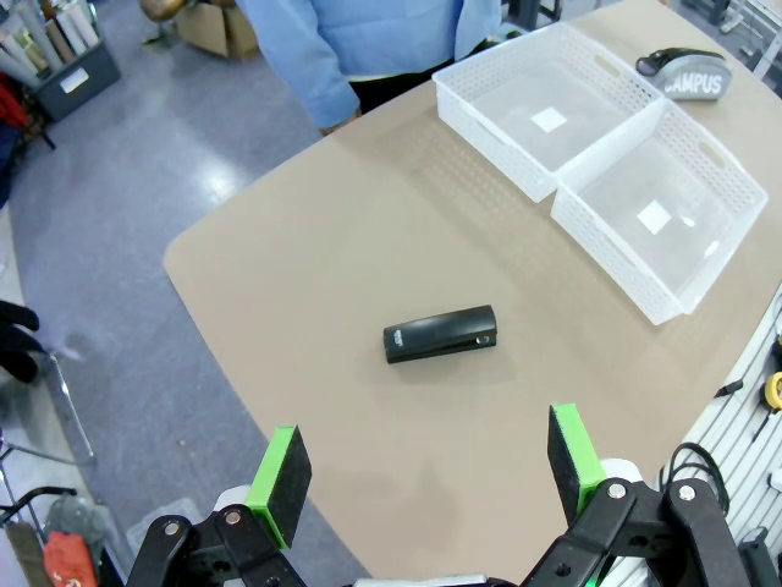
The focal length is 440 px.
### Shifting the black stapler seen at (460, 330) which way, right or left in the camera view, would widen the horizontal gap between it and the grey pouch?
Left

### Which direction, as seen by the camera, would carry the black stapler away from the grey pouch rather than toward it: left or right?
Left

### In a NumPy image array indexed as img[row, col] with row 0 at the top, is the row index of the grey pouch larger than that of the black stapler?
No

